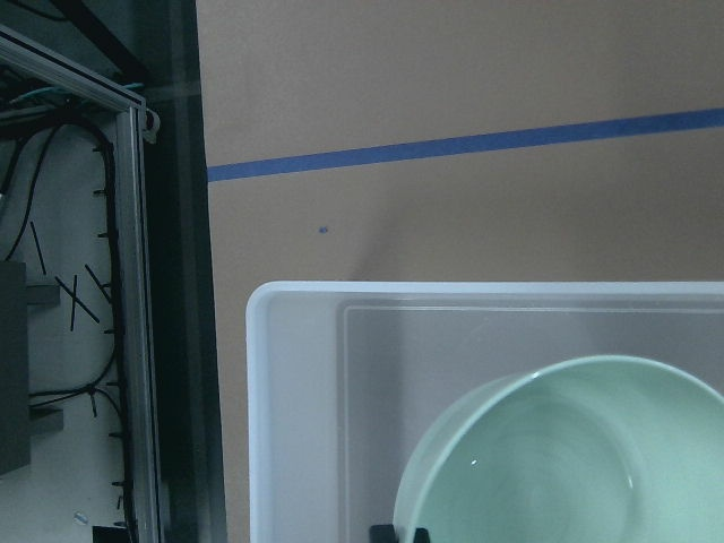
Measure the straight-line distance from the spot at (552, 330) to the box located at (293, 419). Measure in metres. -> around 0.166 metres
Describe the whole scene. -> A pale green, round, open container sits in a white plastic tray on a brown surface. A strip of blue runs across the surface behind the tray. On the left, past the edge of the surface, there is a metal frame with black cables and a grey box.
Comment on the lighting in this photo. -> The lighting is fairly dim and soft, with the left side darker than the work surface.
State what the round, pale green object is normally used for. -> It looks like a bowl or cup, which is normally used for holding food or drink.
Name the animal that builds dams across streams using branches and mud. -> The beaver
